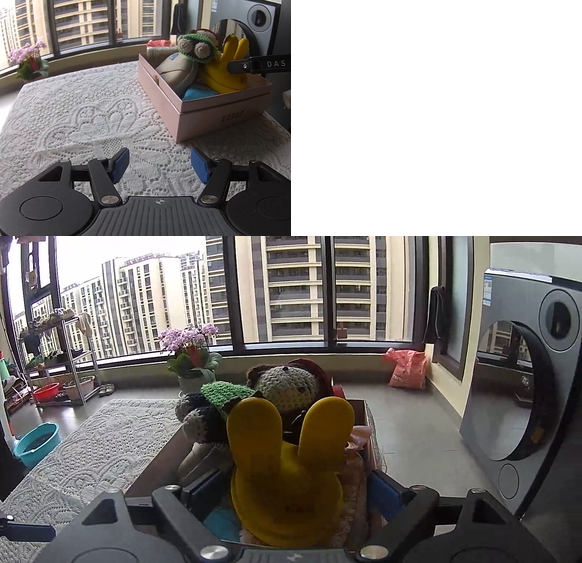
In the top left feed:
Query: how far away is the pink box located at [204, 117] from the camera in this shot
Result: 215 mm from the camera.
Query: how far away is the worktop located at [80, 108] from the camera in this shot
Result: 304 mm from the camera.
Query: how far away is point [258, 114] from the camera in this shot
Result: 264 mm from the camera.
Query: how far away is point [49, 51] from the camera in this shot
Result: 1606 mm from the camera.
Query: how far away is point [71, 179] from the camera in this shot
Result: 75 mm from the camera.
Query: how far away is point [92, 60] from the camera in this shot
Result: 1750 mm from the camera.
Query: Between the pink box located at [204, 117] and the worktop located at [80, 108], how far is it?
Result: Roughly 221 mm in a straight line.
